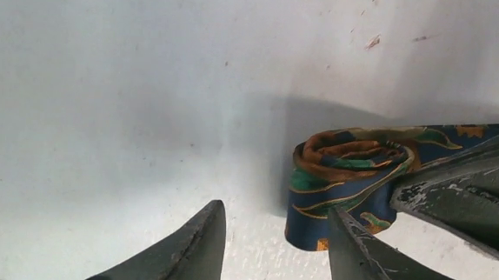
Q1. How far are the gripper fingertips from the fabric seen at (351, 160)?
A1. Around 4.2 centimeters

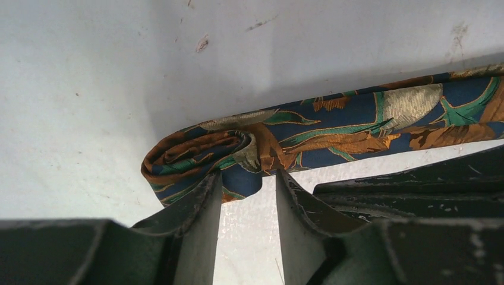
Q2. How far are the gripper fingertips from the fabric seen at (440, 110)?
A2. Around 12.5 centimeters

